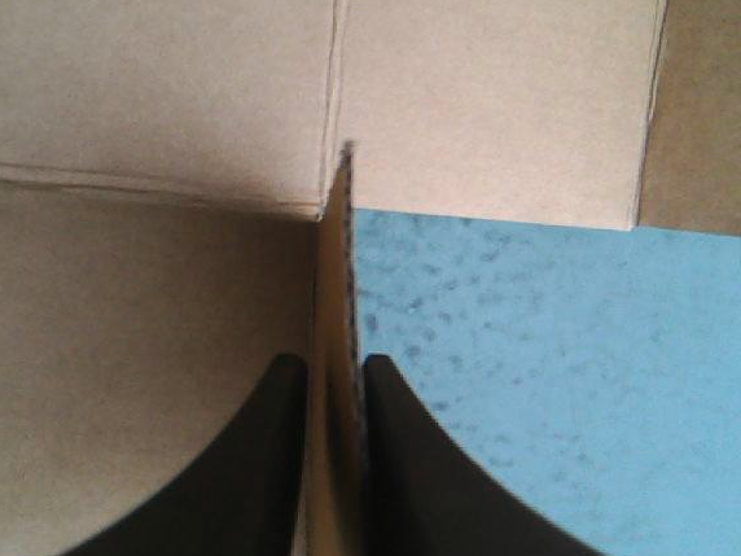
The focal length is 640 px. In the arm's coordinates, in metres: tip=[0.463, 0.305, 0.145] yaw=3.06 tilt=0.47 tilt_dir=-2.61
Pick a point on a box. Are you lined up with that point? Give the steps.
Box: pixel (106, 68)
Where the gripper would land: (252, 332)
Gap right in the picture: about -0.036 m
Gap up in the picture: about 0.067 m
Picture right, in the arm's axes = (cos(yaw), sin(yaw)) = (cos(3.06), sin(3.06)) = (-0.997, 0.082)
Picture up, in the arm's axes = (-sin(yaw), cos(yaw)) = (-0.082, -0.997)
Move = gap right * picture right + gap up * picture up = -0.036 * (-0.997, 0.082) + 0.067 * (-0.082, -0.997) = (0.030, -0.070) m
Target = tip + move = (0.463, 0.305) + (0.030, -0.070) = (0.493, 0.235) m
Distance to move = sqrt(0.030^2 + (-0.070)^2) = 0.076 m
Lined up (within 0.02 m)? 0.076 >= 0.02, so no
